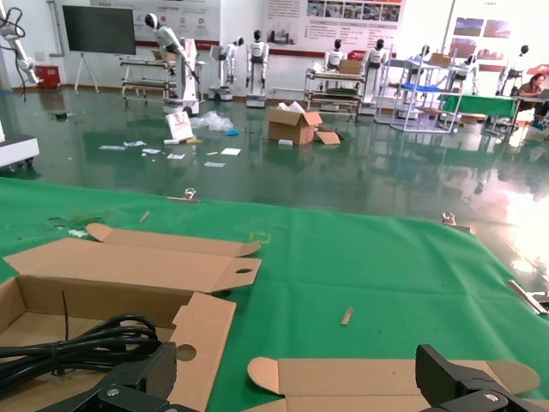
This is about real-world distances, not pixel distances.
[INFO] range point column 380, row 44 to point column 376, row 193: 3.69 m
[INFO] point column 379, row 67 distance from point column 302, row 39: 1.40 m
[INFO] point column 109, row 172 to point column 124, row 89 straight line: 3.64 m
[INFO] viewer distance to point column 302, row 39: 5.74 m
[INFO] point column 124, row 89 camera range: 5.92 m
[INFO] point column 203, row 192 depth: 2.76 m
